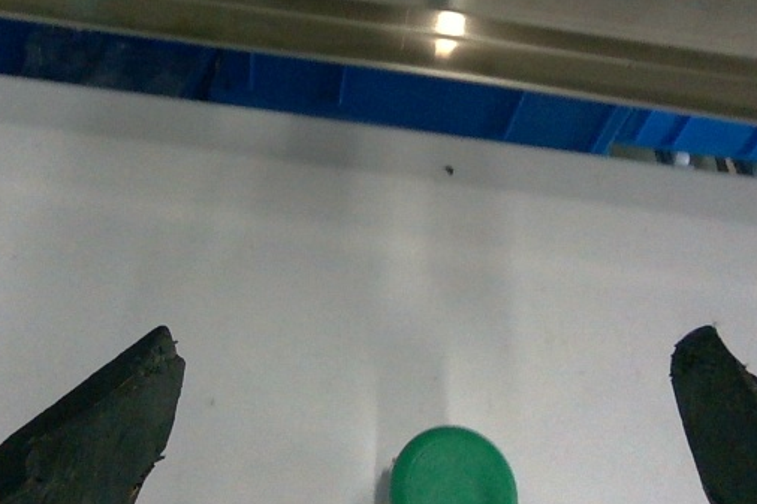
fingertips—the green button at (451, 479) distance (inches)? No need to be exact.
Answer: About 3 in.
